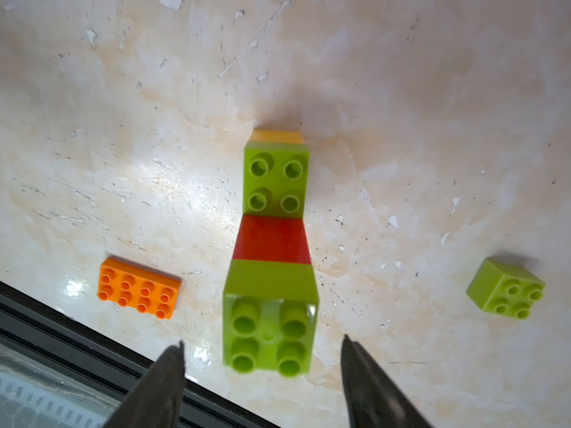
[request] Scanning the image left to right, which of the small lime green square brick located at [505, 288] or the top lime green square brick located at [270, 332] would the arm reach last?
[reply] the small lime green square brick
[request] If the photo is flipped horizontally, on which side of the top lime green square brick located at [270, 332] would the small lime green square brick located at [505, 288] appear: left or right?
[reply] left
